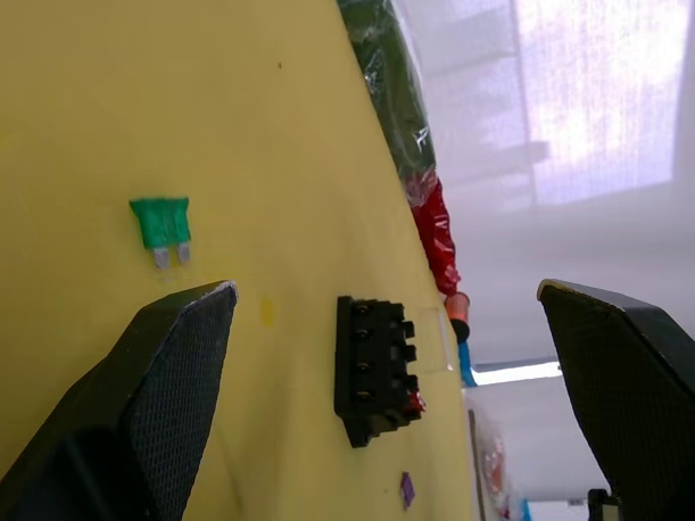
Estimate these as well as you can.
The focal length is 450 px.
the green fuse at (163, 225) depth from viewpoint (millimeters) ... 119
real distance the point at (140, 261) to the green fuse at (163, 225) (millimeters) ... 13
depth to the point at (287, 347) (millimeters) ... 172
